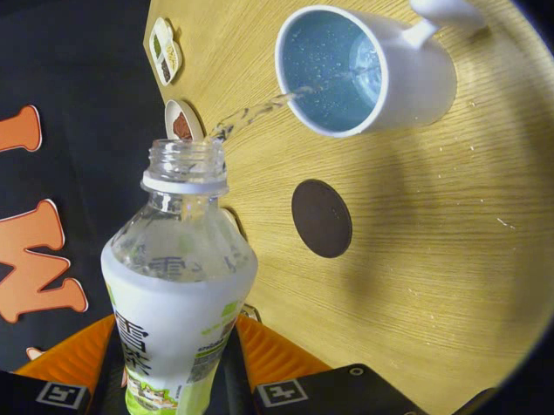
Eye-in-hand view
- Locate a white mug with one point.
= (367, 68)
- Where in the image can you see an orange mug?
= Not found
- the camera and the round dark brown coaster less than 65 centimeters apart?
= Yes
